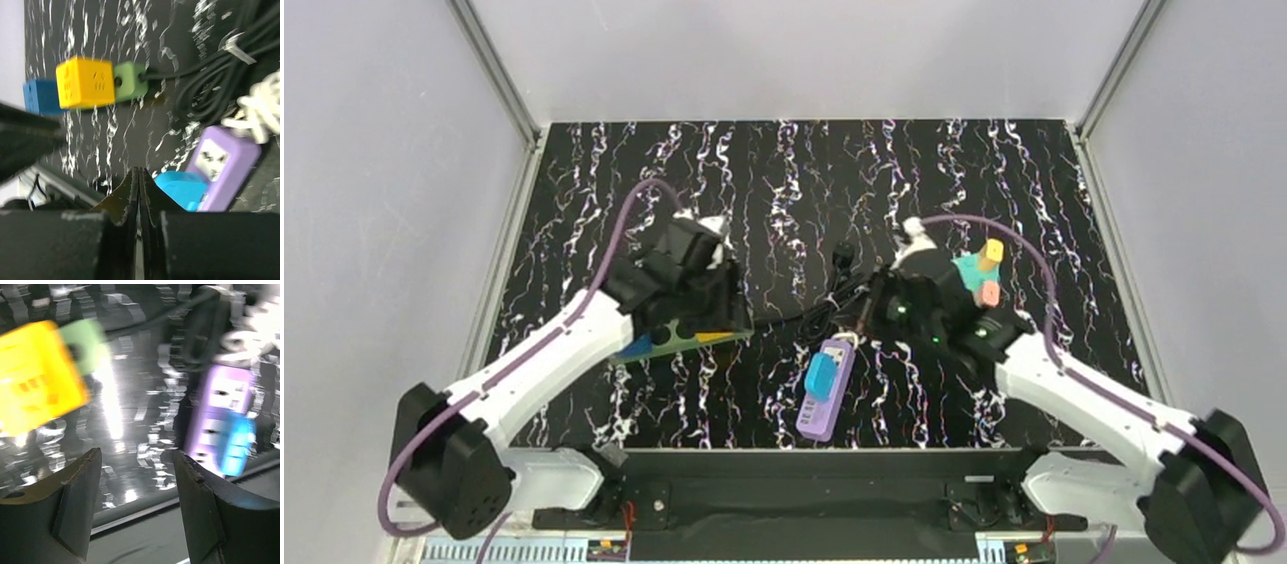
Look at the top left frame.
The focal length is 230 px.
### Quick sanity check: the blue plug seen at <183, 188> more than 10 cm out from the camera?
Yes

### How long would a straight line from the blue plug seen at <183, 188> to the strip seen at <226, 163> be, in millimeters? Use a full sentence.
The blue plug seen at <183, 188> and the strip seen at <226, 163> are 49 mm apart.

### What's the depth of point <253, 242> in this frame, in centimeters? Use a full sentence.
In camera coordinates, point <253, 242> has a depth of 3.2 cm.

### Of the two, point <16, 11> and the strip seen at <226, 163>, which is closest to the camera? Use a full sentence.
Of the two, point <16, 11> and the strip seen at <226, 163>, the one nearest the camera is the strip seen at <226, 163>.

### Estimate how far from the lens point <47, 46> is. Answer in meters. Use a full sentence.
The camera is separated from point <47, 46> by 0.534 m.

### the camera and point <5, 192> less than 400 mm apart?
No

